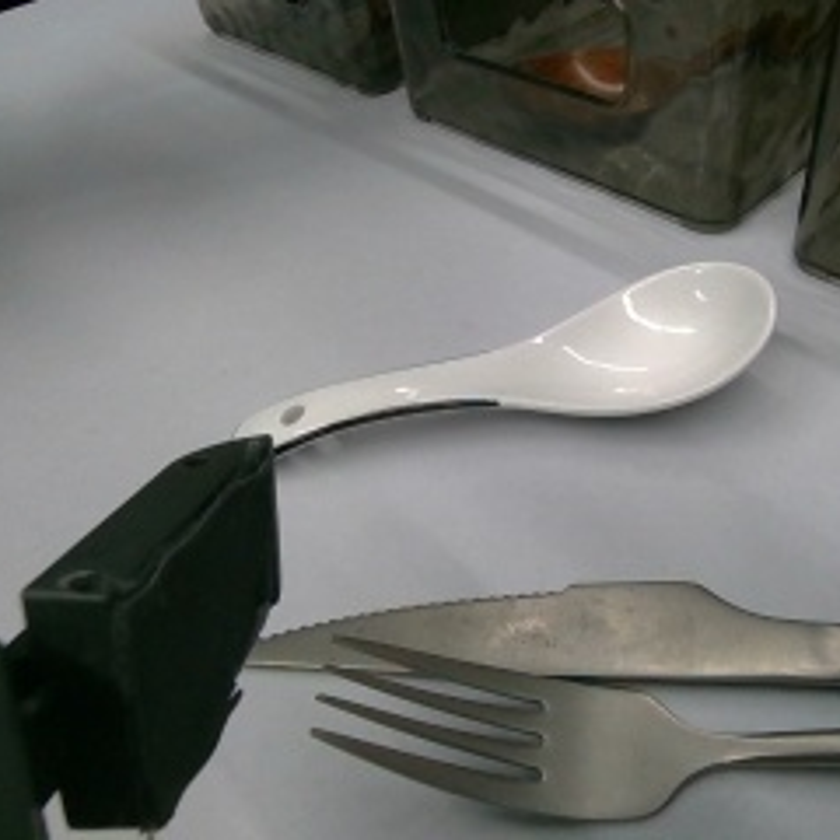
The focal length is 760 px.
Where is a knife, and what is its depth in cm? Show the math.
Pixel: (593, 631)
Edges: (587, 677), (591, 586)
Size in the image = √((591 − 587)² + (677 − 586)²) = 91 px
Real size ≈ 1.8 cm
Distance from the camera = focal length × real size / size in the image = 760 × 1.8 / 91 = 15.0 cm
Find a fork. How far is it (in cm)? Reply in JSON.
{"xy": [600, 750], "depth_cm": 13.0}
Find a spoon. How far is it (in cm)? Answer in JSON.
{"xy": [659, 341], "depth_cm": 18.3}
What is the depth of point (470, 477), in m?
0.176
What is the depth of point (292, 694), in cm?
14.5
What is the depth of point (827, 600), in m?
0.145
